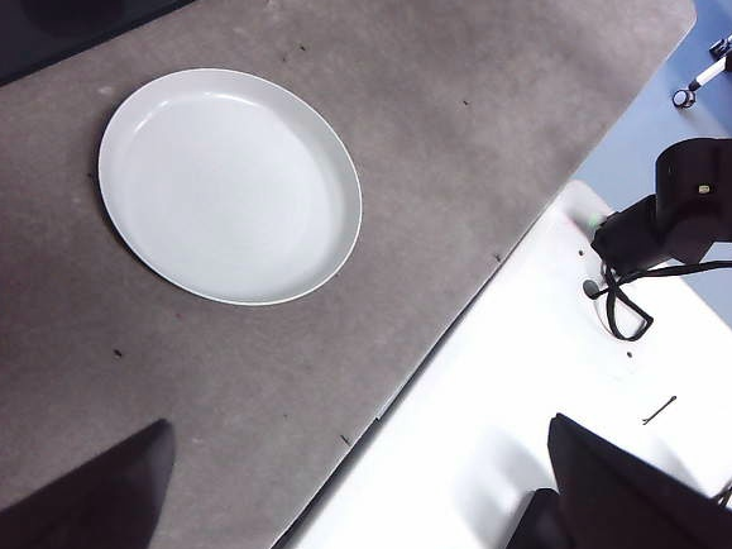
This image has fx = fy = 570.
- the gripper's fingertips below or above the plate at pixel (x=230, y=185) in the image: Below
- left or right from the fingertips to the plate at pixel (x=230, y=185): Left
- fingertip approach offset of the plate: 31.8 cm
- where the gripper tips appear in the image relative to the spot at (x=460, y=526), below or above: Above
